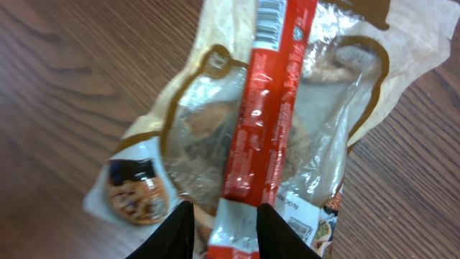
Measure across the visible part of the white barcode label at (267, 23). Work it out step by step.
Real size ≈ 1.5 cm
Opposite edges: (256, 22), (283, 25)
Apparent size = sqrt((283 - 256)^2 + (25 - 22)^2) = 27 px
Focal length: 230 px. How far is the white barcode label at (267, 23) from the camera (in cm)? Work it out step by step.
Depth = focal length * real size / apparent size = 230 * 1.5 / 27 = 12.8 cm
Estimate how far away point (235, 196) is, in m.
0.121
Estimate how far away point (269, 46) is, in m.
0.125
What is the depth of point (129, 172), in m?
0.134
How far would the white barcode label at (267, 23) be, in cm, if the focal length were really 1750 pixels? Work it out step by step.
Depth = focal length * real size / apparent size = 1750 * 1.5 / 27 = 97.2 cm
